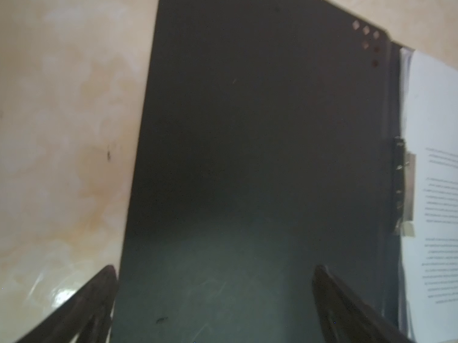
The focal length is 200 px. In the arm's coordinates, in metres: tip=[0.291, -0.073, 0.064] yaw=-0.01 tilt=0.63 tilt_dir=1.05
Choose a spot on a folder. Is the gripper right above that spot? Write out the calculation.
Folder: pixel (244, 168)
Where the gripper would land: (186, 244)
Offset right in the image ≈ 0.045 m
Offset up in the image ≈ 0.049 m
Image right, in the arm's axes = (cos(yaw), sin(yaw)) = (cos(-0.01), sin(-0.01)) = (1.000, -0.010)
Image up, in the arm's axes = (-sin(yaw), cos(yaw)) = (0.010, 1.000)
Move = offset right · image right + offset up · image up = 0.045 · (1.000, -0.010) + 0.049 · (0.010, 1.000) = (0.045, 0.049) m
New position = tip + move = (0.291, -0.073) + (0.045, 0.049) = (0.336, -0.024) m
Distance to move = √(0.045² + 0.049²) = 0.067 m
Lined up (within 0.02 m)? 0.067 ≥ 0.02, so no
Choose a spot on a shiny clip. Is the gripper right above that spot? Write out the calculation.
Shiny clip: pixel (408, 193)
Where the gripper would land: (186, 244)
Offset right in the image ≈ 0.244 m
Offset up in the image ≈ 0.024 m
Image right, in the arm's axes = (cos(yaw), sin(yaw)) = (cos(-0.01), sin(-0.01)) = (1.000, -0.010)
Image up, in the arm's axes = (-sin(yaw), cos(yaw)) = (0.010, 1.000)
Move = offset right · image right + offset up · image up = 0.244 · (1.000, -0.010) + 0.024 · (0.010, 1.000) = (0.244, 0.022) m
New position = tip + move = (0.291, -0.073) + (0.244, 0.022) = (0.535, -0.051) m
Distance to move = √(0.244² + 0.022²) = 0.245 m
Lined up (within 0.02 m)? 0.245 ≥ 0.02, so no
